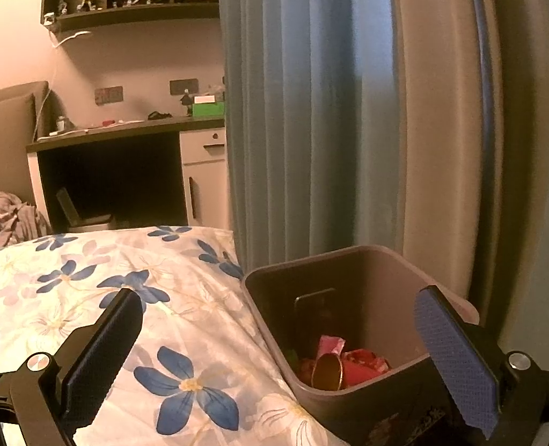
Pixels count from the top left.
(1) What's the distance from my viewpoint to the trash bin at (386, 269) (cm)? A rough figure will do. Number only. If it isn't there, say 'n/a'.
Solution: 47
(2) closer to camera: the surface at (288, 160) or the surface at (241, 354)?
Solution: surface at (241, 354)
